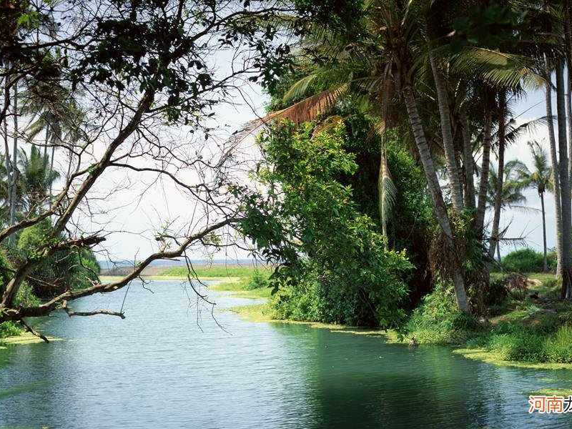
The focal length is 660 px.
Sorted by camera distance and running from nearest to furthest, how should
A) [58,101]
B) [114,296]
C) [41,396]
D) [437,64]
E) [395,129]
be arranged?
1. [58,101]
2. [41,396]
3. [437,64]
4. [395,129]
5. [114,296]

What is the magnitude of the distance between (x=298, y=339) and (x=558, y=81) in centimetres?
1101

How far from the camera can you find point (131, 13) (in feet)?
24.0

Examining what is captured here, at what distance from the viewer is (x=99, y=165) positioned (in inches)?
341

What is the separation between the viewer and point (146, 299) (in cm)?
4306

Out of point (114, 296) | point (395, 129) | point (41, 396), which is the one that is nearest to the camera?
point (41, 396)

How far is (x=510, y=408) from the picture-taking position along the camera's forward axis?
9756 mm

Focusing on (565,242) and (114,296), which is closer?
(565,242)

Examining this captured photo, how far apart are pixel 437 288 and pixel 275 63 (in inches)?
460

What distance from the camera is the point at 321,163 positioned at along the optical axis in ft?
31.2

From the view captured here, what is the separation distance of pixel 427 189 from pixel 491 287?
5208 millimetres

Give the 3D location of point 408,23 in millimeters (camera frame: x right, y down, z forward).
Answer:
(2822, -4385, 15293)

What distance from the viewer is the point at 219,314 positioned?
2939cm

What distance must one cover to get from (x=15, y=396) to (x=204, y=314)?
18631 millimetres

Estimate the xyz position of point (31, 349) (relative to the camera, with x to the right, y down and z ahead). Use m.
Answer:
(-7.14, 3.78, 18.58)

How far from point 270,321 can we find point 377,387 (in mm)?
13754

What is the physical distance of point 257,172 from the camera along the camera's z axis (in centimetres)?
908

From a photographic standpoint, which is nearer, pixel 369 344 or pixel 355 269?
pixel 355 269

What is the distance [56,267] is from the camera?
3080 centimetres

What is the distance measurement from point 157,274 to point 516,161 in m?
46.4

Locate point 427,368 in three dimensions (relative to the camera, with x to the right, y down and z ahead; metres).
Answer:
(2.93, 3.19, 13.78)

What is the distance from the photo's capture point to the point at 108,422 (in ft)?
33.1

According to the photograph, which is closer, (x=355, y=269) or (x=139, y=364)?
(x=355, y=269)
